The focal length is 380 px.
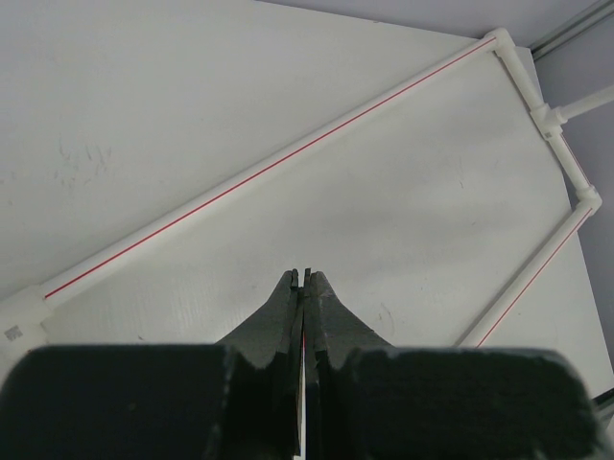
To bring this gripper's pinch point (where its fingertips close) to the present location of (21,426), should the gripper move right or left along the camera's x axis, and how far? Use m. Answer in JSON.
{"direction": "left", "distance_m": 0.022}

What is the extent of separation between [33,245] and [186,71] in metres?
0.264

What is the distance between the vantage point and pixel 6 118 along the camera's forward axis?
1.243 feet

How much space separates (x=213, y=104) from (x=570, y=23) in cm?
71.4

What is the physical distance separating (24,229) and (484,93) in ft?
2.374

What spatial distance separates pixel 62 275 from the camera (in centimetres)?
36.2

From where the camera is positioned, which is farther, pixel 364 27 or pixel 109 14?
pixel 364 27

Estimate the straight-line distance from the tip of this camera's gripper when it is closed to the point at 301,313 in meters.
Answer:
0.037

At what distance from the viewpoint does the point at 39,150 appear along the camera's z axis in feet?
1.267

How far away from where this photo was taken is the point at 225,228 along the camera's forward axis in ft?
1.477

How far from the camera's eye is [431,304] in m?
0.552

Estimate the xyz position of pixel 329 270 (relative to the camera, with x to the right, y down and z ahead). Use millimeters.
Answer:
(25, 46, 496)

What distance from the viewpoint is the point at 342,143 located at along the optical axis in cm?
53.9

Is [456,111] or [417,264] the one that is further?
[456,111]

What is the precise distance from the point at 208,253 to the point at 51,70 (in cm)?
26.0

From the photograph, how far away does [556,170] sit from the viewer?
2.402 feet

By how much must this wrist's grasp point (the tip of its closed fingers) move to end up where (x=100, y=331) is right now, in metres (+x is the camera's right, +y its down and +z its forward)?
(-0.212, 0.080, 0.230)

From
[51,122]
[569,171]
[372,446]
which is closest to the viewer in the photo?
[372,446]

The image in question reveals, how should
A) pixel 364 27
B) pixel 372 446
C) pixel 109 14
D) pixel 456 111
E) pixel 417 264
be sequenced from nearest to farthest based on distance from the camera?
pixel 372 446, pixel 109 14, pixel 417 264, pixel 364 27, pixel 456 111

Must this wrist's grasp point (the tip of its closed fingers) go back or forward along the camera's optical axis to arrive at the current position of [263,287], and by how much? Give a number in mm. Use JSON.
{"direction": "forward", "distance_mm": 307}

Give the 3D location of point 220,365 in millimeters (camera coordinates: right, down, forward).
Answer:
(-9, 12, 36)

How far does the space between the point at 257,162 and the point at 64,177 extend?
0.699 ft

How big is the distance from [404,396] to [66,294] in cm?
40.7

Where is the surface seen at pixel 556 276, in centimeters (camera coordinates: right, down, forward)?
(44.9, 7.3, 67.7)

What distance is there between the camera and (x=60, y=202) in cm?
38.5

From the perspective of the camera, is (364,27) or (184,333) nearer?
(184,333)

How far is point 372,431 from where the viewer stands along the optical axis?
33 mm
